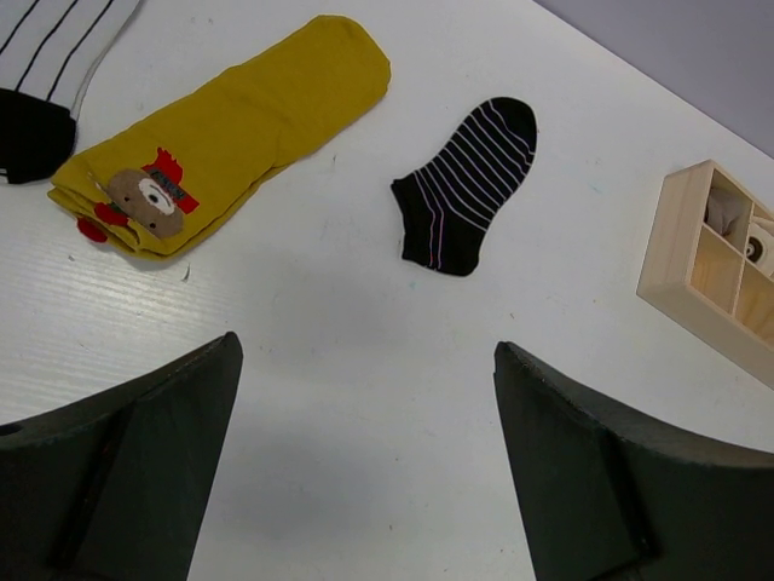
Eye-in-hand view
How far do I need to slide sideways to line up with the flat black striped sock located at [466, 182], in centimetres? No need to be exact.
That's 8 centimetres right.

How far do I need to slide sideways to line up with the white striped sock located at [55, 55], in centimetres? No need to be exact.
That's 21 centimetres left.

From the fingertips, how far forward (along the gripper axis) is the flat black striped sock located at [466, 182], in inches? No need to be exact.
It's 11 inches.

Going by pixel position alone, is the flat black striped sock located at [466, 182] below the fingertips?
No.

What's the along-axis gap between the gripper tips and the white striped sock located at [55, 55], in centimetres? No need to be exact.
About 23 centimetres along the axis.

